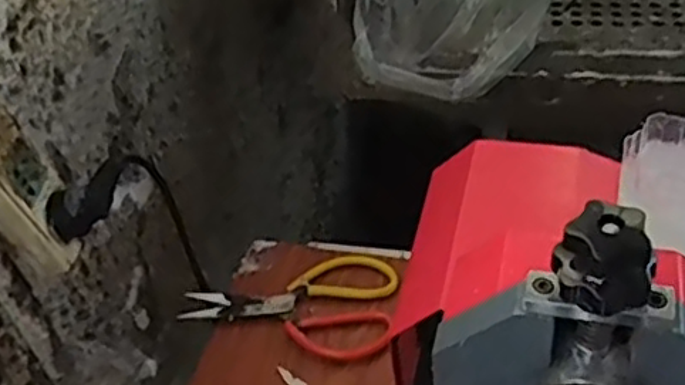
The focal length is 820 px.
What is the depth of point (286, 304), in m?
0.75
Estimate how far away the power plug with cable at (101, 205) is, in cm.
67.9
